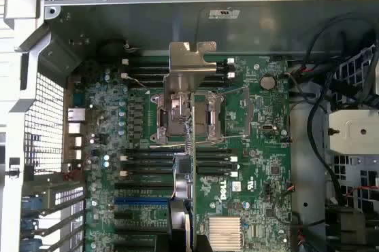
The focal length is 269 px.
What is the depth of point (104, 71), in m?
0.392
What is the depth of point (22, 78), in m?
0.254
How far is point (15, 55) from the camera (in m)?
0.256
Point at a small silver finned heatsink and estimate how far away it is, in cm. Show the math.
Location: (224, 233)
Endpoints: (225, 216), (225, 251)
Size in pixels = 251 - 216 = 35 px
Physical size ≈ 4.6 cm
Depth = focal length × physical size / size in pixels = 269 × 4.6 / 35 = 35.4 cm
